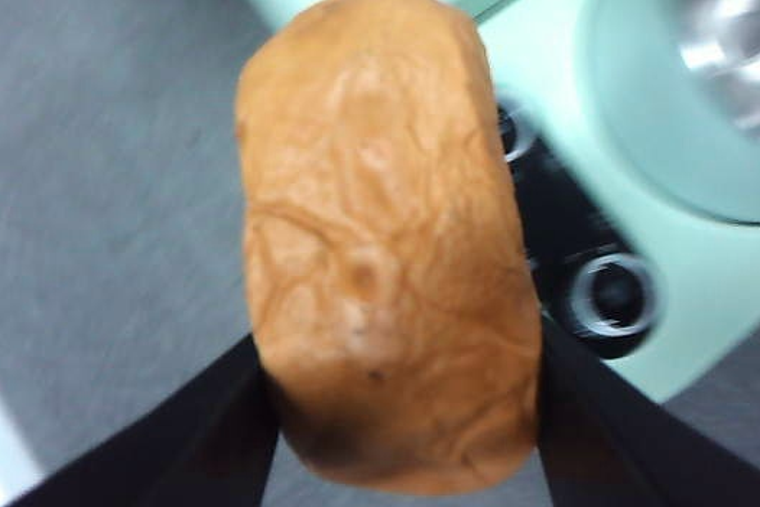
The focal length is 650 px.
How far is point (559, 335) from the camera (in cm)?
11.1
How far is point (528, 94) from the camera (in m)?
0.299
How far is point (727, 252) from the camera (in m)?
0.288
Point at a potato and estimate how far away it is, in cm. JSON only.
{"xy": [385, 233], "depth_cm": 10.0}
